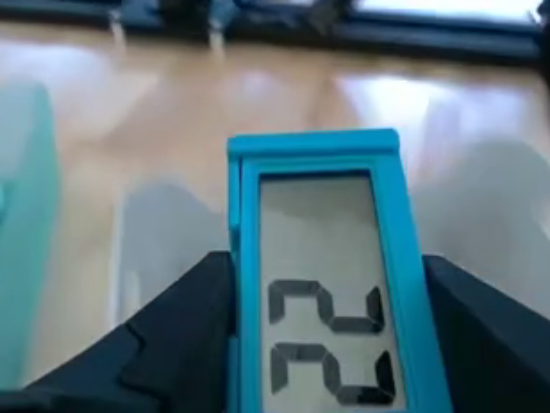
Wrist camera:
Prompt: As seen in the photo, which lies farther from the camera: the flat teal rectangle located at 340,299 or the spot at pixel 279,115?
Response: spot at pixel 279,115

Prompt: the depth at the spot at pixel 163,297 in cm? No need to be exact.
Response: 9

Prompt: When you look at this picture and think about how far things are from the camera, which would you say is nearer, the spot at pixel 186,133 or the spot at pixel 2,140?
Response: spot at pixel 2,140

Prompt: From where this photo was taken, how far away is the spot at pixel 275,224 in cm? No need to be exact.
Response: 11

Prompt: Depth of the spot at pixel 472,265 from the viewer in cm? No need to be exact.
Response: 32

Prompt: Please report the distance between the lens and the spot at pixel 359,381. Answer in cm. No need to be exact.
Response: 9

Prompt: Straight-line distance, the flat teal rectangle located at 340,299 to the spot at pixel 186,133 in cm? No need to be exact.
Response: 36

